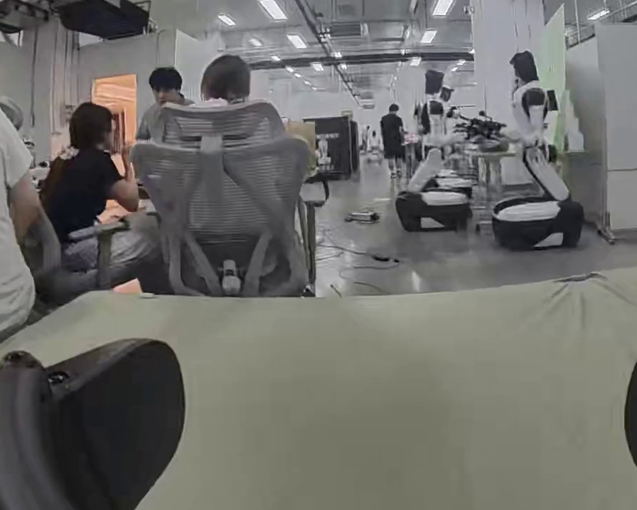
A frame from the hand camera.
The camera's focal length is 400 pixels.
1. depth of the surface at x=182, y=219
1.18 meters
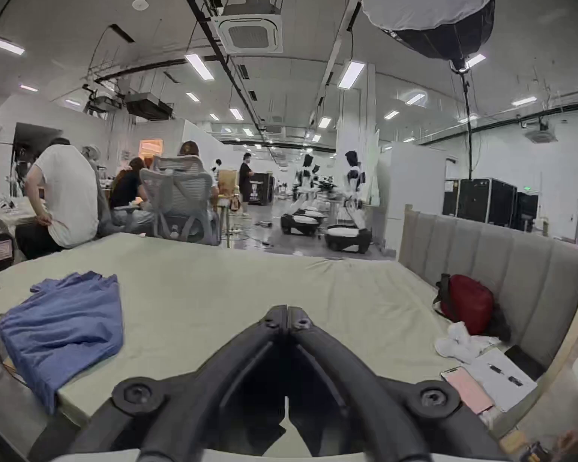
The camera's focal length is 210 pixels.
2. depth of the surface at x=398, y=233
3.02 meters
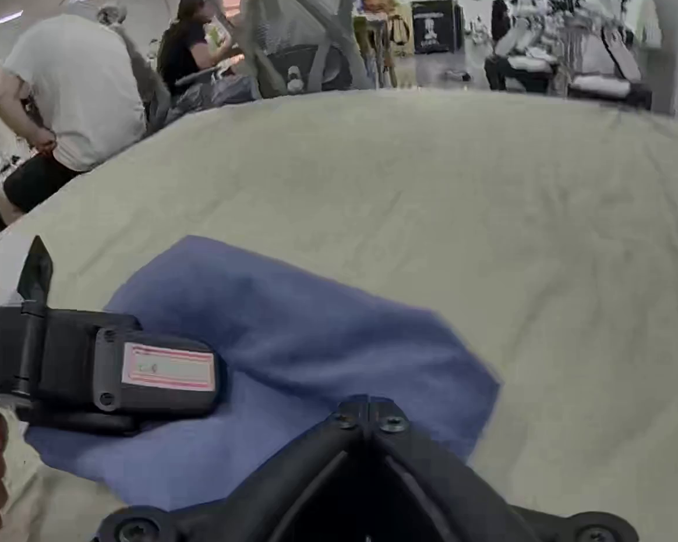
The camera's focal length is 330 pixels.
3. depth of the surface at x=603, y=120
0.50 meters
